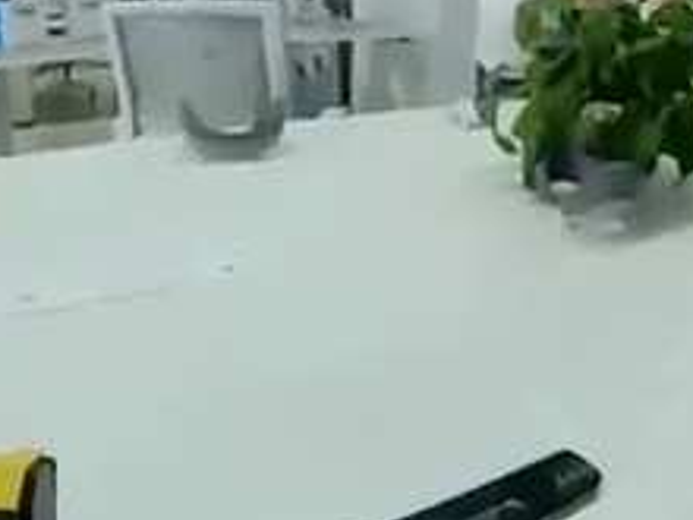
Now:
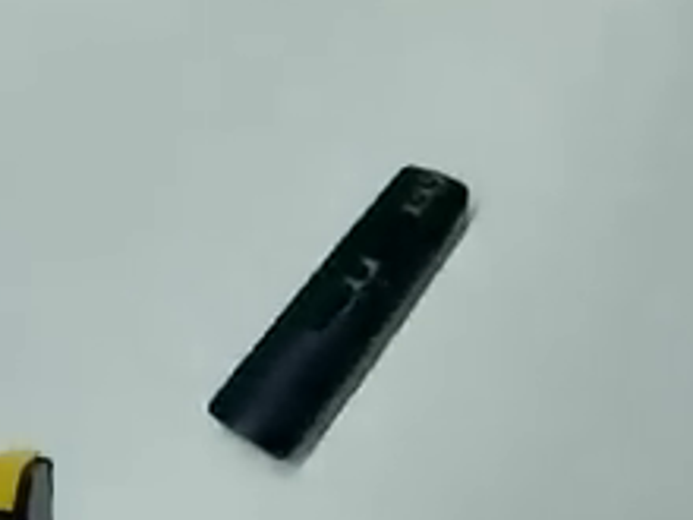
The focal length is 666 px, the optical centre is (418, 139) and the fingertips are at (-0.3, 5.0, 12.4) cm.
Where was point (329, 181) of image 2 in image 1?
[508, 442]
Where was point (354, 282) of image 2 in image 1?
[491, 506]
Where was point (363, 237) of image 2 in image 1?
[513, 482]
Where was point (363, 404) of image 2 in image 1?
out of view
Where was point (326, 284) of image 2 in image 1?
[471, 500]
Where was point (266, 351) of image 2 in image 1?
out of view
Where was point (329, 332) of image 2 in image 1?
out of view
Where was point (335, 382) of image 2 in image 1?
out of view
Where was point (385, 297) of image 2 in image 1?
out of view
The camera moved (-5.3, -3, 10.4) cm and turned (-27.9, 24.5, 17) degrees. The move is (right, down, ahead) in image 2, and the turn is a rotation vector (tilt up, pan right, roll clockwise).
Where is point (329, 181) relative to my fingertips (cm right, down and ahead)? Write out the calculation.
Same point in image 1: (508, 442)
Lens distortion: too large to triangulate
Estimated depth: about 33.2 cm
Right of the camera = (x - centre x) * depth / focal length = (329 - 418) * 33.2 / 666 = -4.4 cm
Down from the camera = (y - centre y) * depth / focal length = (181 - 139) * 33.2 / 666 = 2.1 cm
From the fingertips = (right, down, depth) - fingertips = (-4.4, 2.1, 33.2) - (-0.3, 5.0, 12.4) = (-4.1, -2.9, 20.8) cm
Would closing now pinch that exact spot? no
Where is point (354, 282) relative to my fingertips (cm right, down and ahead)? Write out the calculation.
Same point in image 1: (491, 506)
Lens distortion: too large to triangulate
Estimated depth: about 27.3 cm
Right of the camera: about -2.7 cm
Down from the camera: about 6.0 cm
From the fingertips = (right, down, depth) - fingertips = (-2.7, 6.0, 27.3) - (-0.3, 5.0, 12.4) = (-2.4, 1.0, 14.9) cm
Would closing now pinch that exact spot? no
